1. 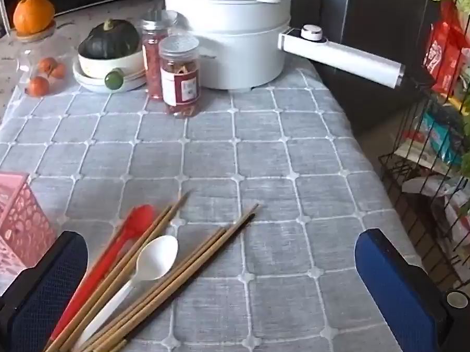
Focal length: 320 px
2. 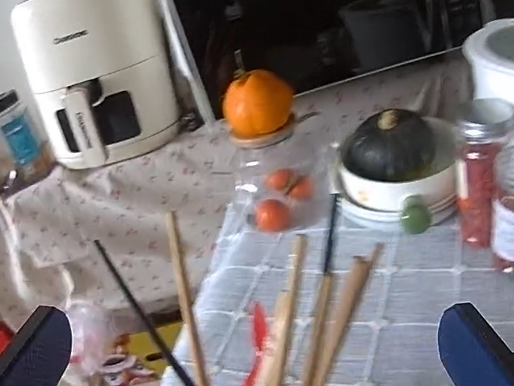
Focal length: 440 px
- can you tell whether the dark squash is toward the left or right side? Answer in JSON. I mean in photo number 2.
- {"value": "right"}
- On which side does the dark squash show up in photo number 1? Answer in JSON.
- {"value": "left"}
